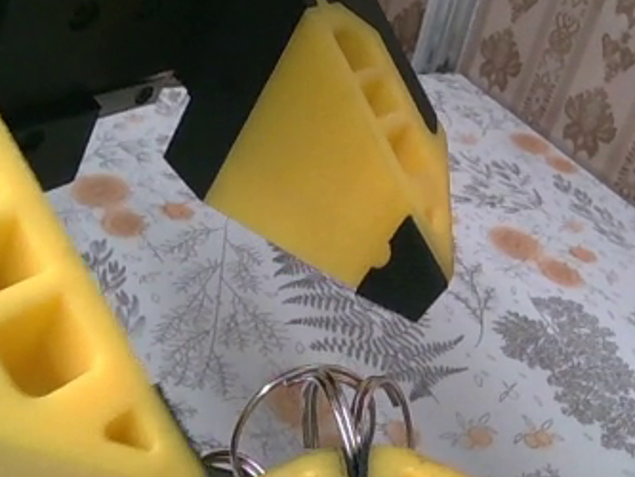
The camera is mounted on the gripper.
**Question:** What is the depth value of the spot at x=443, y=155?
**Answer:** 15.8 cm

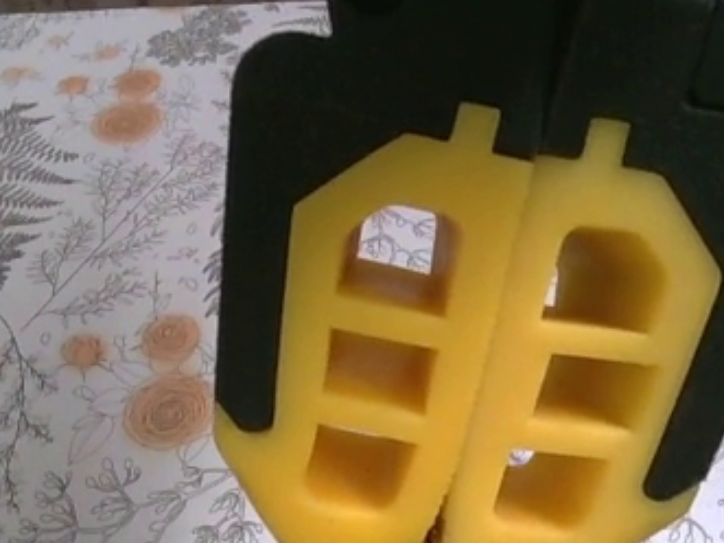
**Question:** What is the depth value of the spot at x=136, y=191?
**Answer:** 46.6 cm

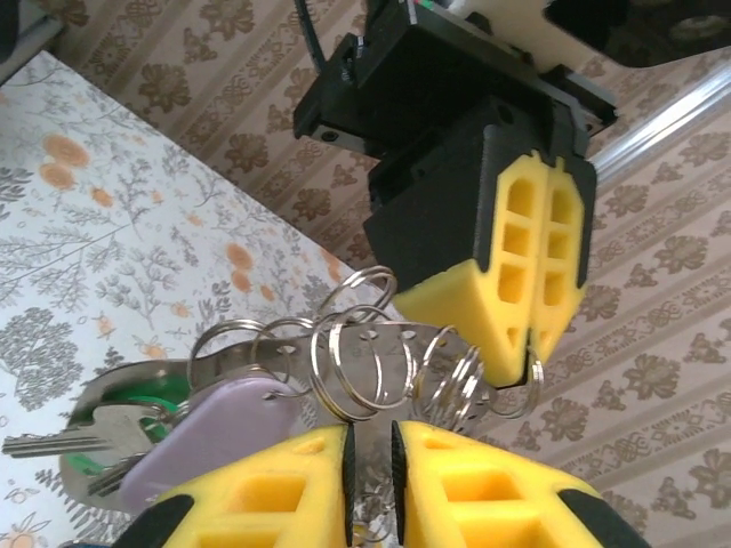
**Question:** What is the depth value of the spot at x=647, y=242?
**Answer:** 71.1 cm

